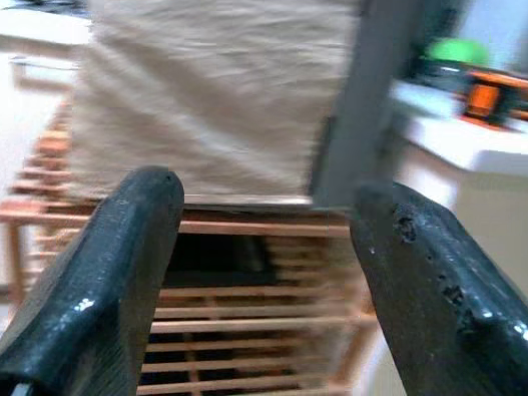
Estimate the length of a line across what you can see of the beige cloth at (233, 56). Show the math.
Real size ≈ 30.6 cm
Edge pixels: (84, 56), (350, 56)
Size in pixels = 350 - 84 = 266 px
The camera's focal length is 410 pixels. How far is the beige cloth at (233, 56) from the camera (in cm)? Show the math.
Depth = focal length · real size / size in pixels = 410 · 30.6 / 266 = 47.2 cm
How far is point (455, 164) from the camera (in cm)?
57.2
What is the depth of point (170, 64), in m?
0.453
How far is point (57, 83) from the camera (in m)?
0.926
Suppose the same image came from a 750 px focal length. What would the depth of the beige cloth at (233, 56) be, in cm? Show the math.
Depth = focal length · real size / size in pixels = 750 · 30.6 / 266 = 86.3 cm
